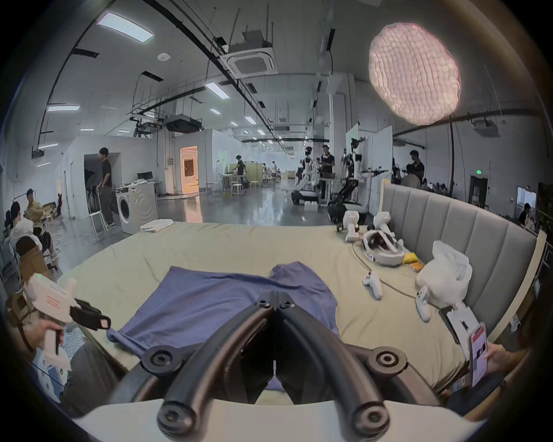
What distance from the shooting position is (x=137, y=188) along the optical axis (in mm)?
1960

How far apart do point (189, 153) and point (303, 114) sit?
5.64 metres

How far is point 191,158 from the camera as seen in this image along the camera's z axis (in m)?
6.60

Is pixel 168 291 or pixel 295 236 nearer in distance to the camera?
pixel 168 291

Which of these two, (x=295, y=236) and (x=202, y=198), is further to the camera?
(x=202, y=198)

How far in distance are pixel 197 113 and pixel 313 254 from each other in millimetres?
8029

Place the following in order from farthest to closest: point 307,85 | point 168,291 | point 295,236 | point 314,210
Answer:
point 307,85 → point 314,210 → point 295,236 → point 168,291

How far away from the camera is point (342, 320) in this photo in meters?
0.40

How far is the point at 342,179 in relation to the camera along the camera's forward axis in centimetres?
272.7

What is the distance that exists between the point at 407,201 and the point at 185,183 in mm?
7981

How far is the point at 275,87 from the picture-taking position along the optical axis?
5.60 meters

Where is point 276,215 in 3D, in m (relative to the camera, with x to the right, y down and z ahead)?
(-0.007, -0.108, 3.361)

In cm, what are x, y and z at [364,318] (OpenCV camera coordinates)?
(26.4, 29.3, 38.8)

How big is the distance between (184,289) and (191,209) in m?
4.16

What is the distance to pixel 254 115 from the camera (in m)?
6.41

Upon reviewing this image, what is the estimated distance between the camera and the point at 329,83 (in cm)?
326.6

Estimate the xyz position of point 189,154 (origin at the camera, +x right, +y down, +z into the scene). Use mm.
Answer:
(-4067, -3140, 6550)

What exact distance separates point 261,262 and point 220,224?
652 millimetres

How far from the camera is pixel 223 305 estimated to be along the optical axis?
0.46 meters

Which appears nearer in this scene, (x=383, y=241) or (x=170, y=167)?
(x=383, y=241)

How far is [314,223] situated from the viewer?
2809 mm

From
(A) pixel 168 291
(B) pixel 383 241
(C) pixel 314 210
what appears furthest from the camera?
(C) pixel 314 210

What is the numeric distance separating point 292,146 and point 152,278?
7231 millimetres
